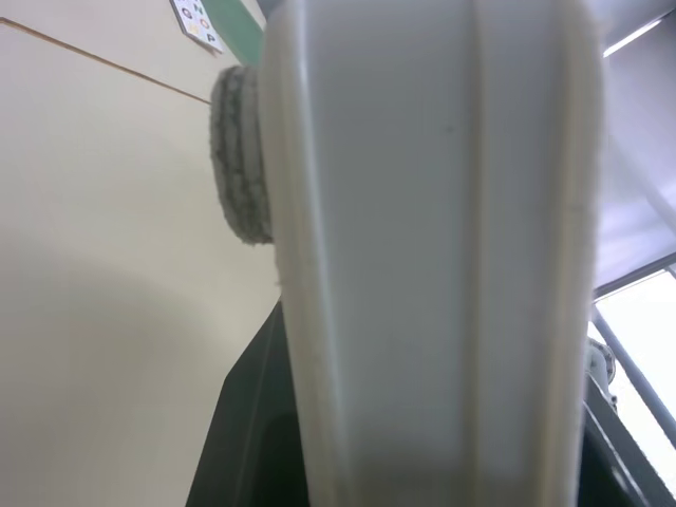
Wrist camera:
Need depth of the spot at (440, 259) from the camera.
2.1 in or so.
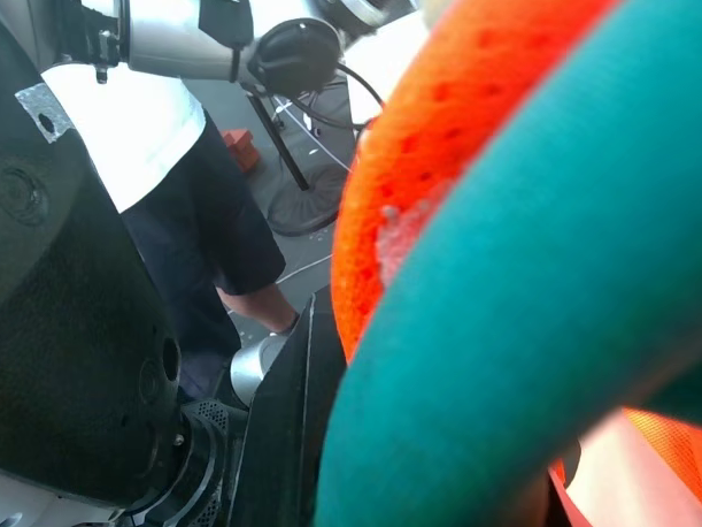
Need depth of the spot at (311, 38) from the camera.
12.0 in or so.
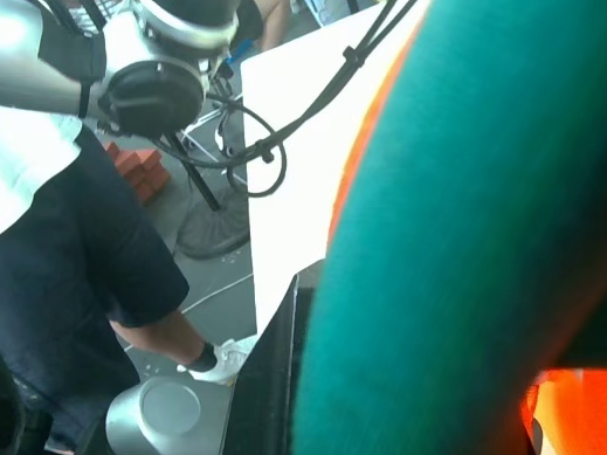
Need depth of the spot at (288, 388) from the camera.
2.5 in or so.
